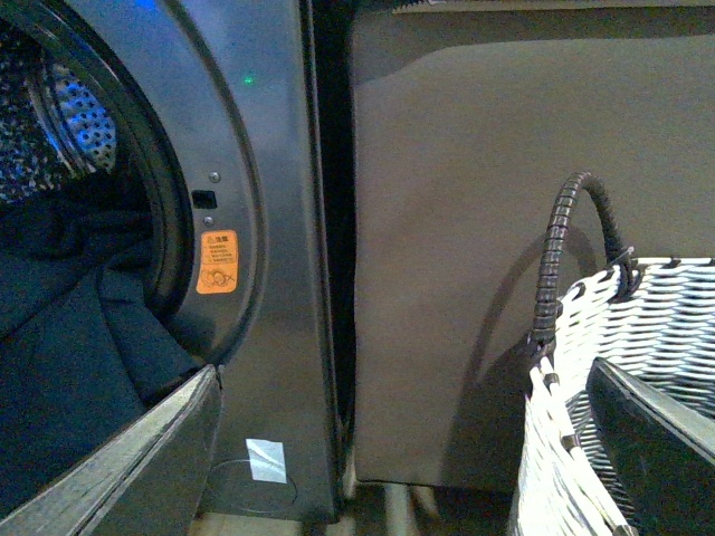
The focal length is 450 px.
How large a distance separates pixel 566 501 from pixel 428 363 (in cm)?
25.0

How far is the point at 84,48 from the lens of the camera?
1.007 feet

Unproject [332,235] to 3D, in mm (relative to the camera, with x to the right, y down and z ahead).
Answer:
(-22, -33, 379)

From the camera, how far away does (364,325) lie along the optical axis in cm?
42.6

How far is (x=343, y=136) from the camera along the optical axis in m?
0.348

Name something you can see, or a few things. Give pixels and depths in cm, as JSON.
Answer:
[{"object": "white woven basket", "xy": [569, 446], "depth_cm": 18.8}]

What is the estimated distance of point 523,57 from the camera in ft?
0.949

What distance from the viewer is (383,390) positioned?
46.1cm

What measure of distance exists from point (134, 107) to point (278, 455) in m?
0.378

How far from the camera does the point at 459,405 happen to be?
0.454 meters

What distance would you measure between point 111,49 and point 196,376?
30.9 cm

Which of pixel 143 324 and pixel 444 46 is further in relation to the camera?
pixel 143 324

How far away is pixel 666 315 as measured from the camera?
0.362 metres

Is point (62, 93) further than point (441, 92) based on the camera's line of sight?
Yes

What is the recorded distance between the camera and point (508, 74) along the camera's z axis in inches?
11.64

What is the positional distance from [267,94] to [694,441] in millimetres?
300

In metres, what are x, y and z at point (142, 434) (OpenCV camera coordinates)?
(-0.036, 0.027, 0.074)

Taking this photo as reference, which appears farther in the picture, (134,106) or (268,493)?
(268,493)
